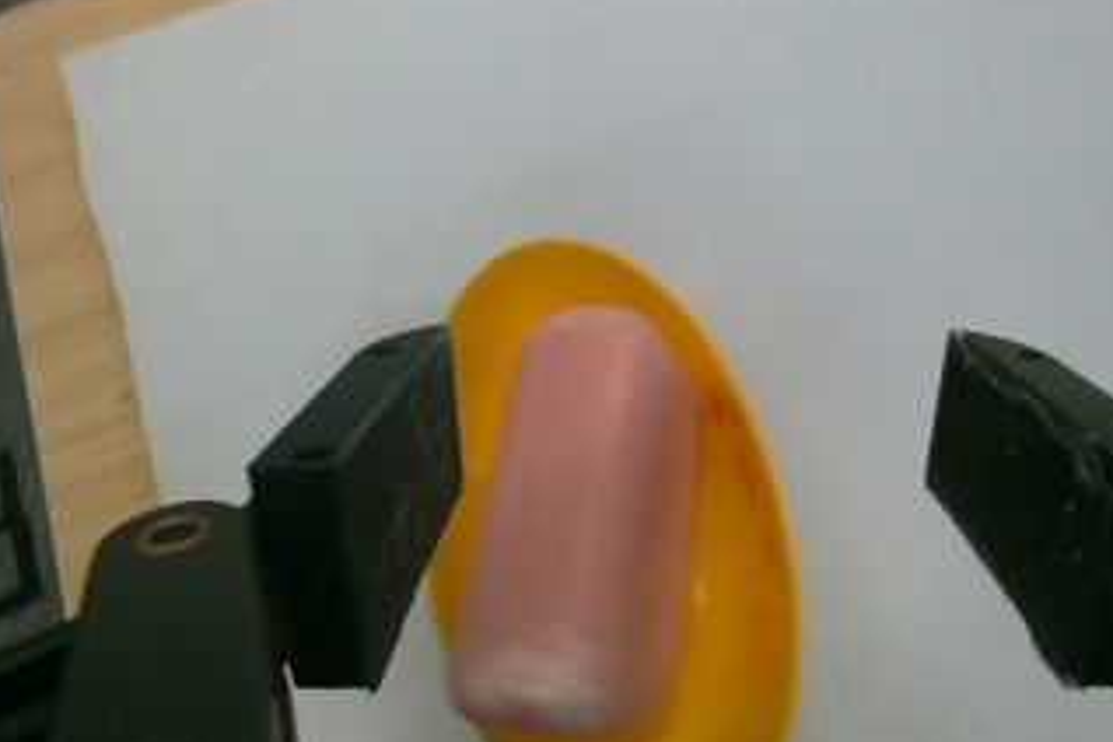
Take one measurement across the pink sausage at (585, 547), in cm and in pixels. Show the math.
True span ≈ 6.6 cm
Edge pixels: (545, 734), (635, 316)
Span in pixels = sqrt((635 - 545)^2 + (734 - 316)^2) = 428 px
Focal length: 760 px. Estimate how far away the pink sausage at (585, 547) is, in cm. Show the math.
Depth = focal length * true span / span in pixels = 760 * 6.6 / 428 = 11.7 cm
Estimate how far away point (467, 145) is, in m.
0.256
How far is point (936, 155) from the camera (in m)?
0.252
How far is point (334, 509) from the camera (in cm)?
7.4
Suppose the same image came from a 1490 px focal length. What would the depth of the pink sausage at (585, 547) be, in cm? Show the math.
Depth = focal length * true span / span in pixels = 1490 * 6.6 / 428 = 23.0 cm
